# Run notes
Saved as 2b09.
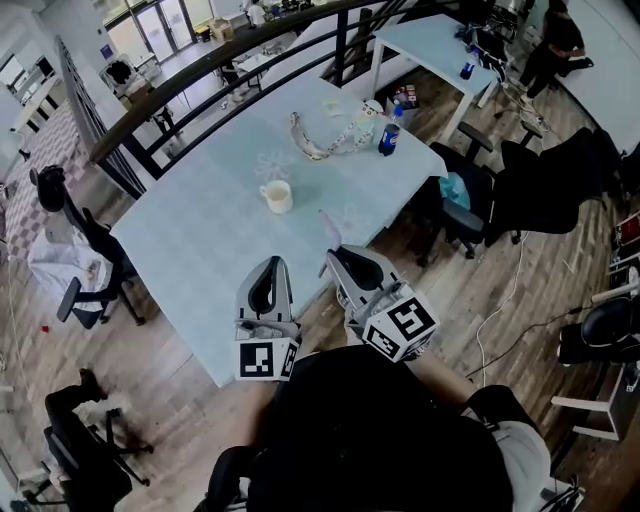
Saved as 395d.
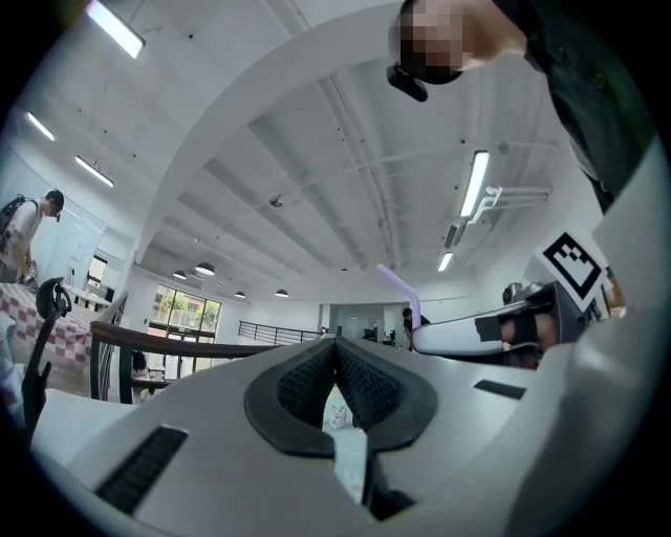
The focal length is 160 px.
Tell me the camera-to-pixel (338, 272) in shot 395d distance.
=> Approximately 6.02 m.
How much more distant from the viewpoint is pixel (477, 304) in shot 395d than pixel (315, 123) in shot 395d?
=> 2.30 m, approximately.
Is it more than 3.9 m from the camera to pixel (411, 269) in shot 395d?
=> Yes.
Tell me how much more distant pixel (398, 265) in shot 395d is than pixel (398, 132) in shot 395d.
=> Looks like 3.50 m.
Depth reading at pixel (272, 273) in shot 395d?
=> Looks like 6.27 m.
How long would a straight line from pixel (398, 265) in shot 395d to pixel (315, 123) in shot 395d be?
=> ~4.61 m
